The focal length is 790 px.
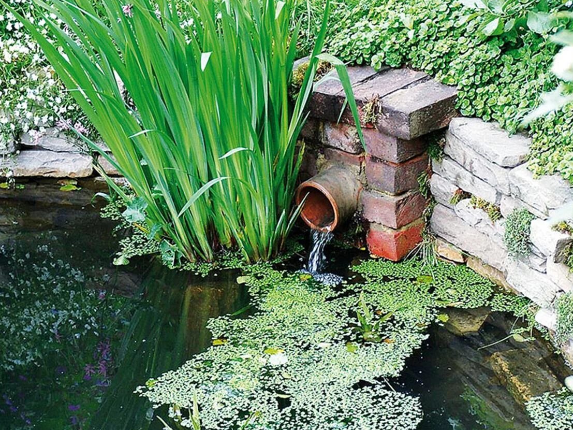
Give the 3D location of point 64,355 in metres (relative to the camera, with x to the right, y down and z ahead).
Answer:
(-0.87, 0.55, 3.10)

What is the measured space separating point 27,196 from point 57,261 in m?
0.76

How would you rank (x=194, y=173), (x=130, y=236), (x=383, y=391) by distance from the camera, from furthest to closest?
1. (x=130, y=236)
2. (x=194, y=173)
3. (x=383, y=391)

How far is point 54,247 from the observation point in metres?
3.84

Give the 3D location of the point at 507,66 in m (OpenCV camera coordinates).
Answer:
(0.87, -0.59, 3.12)

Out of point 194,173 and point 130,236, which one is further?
point 130,236

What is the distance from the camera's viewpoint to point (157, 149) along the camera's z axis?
3.18m

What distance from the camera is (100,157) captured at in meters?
4.38

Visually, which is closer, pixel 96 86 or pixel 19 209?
pixel 96 86

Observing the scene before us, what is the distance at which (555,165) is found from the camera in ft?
9.16

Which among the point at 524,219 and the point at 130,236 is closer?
the point at 524,219

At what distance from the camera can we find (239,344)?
2.99 m

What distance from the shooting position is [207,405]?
2.68 meters

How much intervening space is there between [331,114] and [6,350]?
166 centimetres

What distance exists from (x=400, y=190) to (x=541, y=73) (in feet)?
2.42

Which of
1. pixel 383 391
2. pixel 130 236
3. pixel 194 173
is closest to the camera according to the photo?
pixel 383 391

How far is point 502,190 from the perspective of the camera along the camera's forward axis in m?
3.02

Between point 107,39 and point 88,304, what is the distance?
1.16m

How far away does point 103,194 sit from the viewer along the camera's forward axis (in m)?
3.74

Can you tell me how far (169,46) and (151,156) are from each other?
0.48 metres

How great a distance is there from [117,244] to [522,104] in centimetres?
196

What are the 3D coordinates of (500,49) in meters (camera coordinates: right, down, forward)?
(0.86, -0.66, 3.16)

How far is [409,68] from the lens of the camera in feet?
11.2
